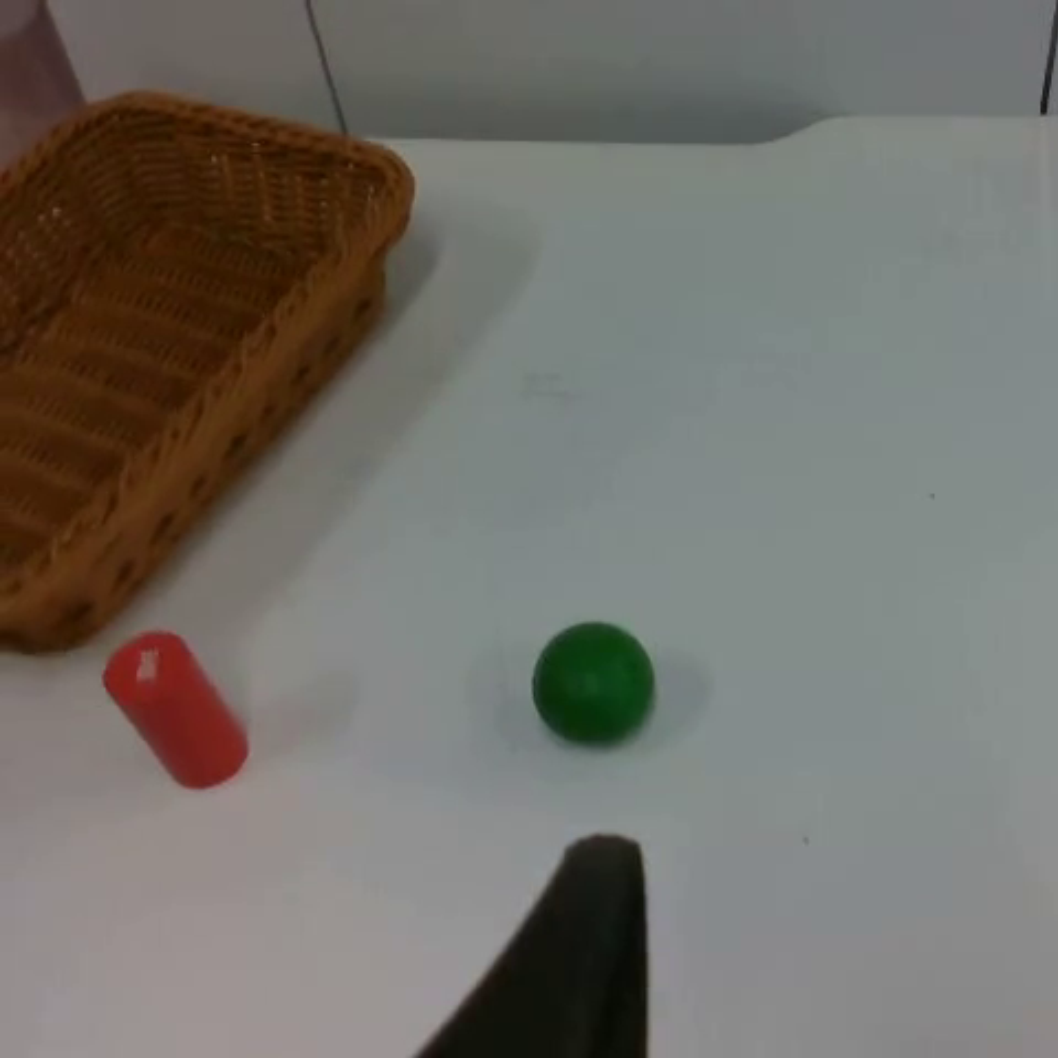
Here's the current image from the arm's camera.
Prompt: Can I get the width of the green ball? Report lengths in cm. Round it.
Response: I'd put it at 4 centimeters.

